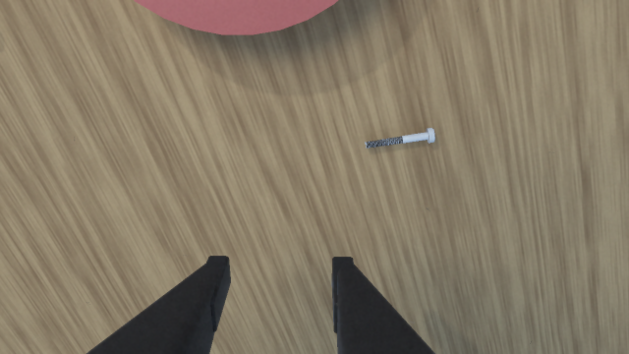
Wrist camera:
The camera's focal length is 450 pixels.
> to point at the bolt at (404,139) how must the gripper move in left right and up down
Give it in centimetres.
right by 4.3 cm; up by 1.7 cm
> So if I just push forward from here, do I pass within 4.8 cm of the point at (120,264)? Return a boolean.
false
> What's the lateral misalignment of the point at (584,259) relative to the jaws (centimetres)?
right by 12.9 cm
> How far do I shift left or right to line up with the point at (617,183) (centimetres)?
right by 13.4 cm
> How far forward is the bolt at (404,139), measured from the fingertips along where the gripper points (centimetres)?
6.3 cm
